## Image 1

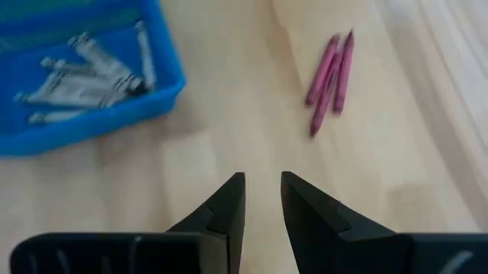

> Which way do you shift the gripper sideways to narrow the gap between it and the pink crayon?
Right.
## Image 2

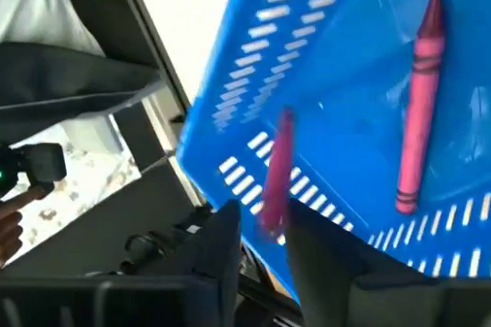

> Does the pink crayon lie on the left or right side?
Right.
